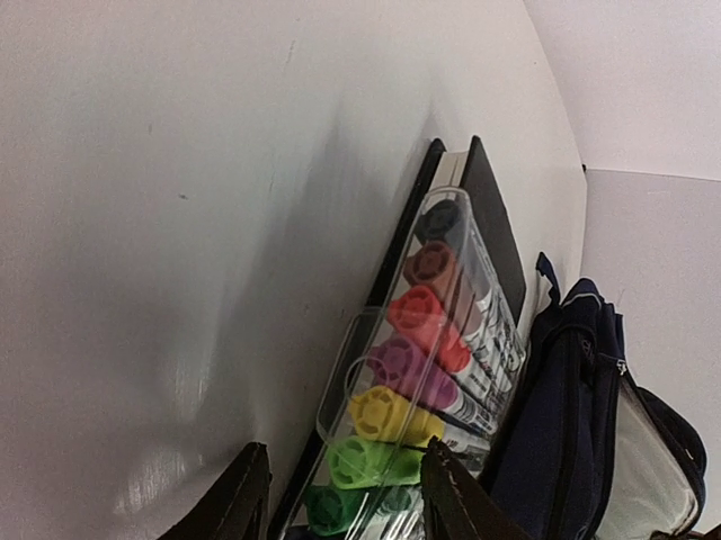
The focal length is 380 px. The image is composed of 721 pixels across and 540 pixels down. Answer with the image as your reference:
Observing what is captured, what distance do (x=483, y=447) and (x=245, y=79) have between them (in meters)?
0.177

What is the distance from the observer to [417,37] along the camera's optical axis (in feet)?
0.461

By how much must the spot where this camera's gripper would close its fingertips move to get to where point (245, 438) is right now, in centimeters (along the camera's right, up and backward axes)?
(-2.9, 0.4, -0.1)

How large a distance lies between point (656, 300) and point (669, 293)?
39mm

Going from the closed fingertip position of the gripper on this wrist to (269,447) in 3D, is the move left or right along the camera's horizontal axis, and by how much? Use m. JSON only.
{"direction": "left", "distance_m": 0.024}

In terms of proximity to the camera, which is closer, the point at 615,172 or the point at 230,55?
the point at 230,55

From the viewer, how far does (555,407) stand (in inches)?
12.28

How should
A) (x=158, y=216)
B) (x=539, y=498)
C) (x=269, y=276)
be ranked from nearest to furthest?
(x=158, y=216)
(x=269, y=276)
(x=539, y=498)

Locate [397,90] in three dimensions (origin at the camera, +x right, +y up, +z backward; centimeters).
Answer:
(1.7, 6.4, -13.3)

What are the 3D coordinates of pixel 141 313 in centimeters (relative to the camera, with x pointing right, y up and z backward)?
(-4.3, -1.0, -7.0)

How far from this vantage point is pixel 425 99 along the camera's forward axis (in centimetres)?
14.9

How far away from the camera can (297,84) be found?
0.315ft

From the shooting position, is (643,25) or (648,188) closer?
(643,25)

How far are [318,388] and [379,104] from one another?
0.318ft

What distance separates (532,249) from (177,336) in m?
0.318

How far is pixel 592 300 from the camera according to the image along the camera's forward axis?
403 millimetres

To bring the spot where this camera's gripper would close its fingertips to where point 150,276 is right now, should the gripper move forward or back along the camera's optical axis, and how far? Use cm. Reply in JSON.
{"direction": "back", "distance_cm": 2.2}

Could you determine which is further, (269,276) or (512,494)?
(512,494)

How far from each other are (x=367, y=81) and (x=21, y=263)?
0.367 ft

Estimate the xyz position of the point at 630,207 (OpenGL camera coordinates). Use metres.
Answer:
(0.667, 0.133, -0.744)

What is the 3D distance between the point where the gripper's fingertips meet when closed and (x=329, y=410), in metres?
0.024

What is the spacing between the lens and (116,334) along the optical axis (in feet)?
0.217

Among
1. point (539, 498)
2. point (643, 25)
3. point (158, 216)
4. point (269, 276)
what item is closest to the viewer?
point (158, 216)

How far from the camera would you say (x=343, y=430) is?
0.271 ft

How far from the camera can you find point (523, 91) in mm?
275

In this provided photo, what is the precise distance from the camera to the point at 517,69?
26.1 cm

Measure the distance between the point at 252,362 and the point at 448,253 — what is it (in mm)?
58
